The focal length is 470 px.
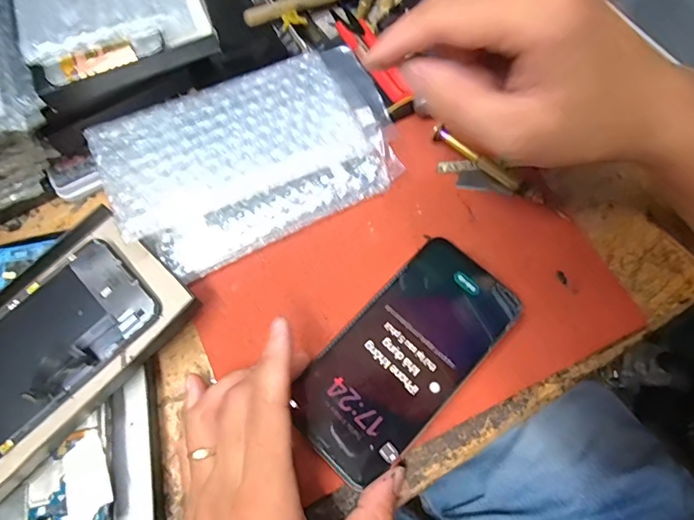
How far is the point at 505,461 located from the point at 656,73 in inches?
13.17

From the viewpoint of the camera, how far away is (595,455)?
39.5 cm

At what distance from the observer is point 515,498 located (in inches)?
15.79

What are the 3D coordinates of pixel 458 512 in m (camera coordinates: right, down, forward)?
(0.100, 0.226, 0.420)

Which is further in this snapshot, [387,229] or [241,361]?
[387,229]

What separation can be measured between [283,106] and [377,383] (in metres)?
0.190

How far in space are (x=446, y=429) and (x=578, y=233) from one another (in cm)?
15.2

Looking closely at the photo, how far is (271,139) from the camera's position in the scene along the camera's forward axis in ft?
1.005

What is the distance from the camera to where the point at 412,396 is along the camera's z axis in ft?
0.878

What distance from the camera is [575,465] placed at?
0.391 meters

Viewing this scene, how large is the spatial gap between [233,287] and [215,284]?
0.038 feet

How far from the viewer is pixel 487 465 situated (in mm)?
419

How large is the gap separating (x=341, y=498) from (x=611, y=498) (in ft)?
0.826

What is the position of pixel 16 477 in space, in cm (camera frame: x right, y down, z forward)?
(-17.6, 11.6, 25.0)

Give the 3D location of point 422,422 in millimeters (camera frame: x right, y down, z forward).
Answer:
(43, 91, 263)

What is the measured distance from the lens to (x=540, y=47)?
0.598 ft

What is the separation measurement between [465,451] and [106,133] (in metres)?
0.296

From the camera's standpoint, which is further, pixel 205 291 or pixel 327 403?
pixel 205 291

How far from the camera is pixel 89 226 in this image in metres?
0.309

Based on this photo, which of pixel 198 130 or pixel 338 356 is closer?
pixel 338 356

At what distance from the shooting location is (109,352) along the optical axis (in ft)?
0.886
